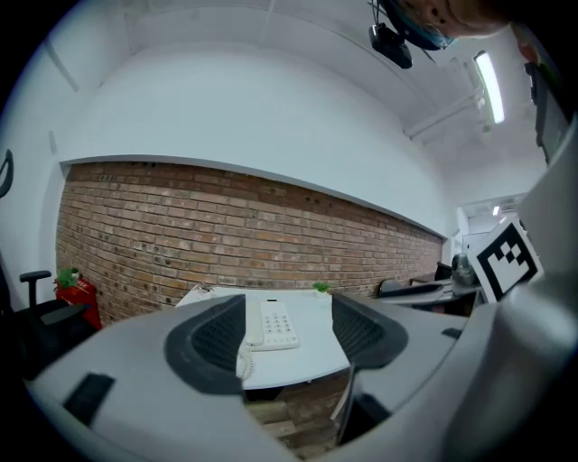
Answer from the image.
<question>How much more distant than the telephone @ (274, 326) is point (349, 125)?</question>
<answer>Point (349, 125) sits 58.5 centimeters further back.</answer>
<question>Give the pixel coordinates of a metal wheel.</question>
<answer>No metal wheel in view, so I can't say.</answer>
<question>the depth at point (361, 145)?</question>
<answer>Close to 96.5 centimeters.</answer>
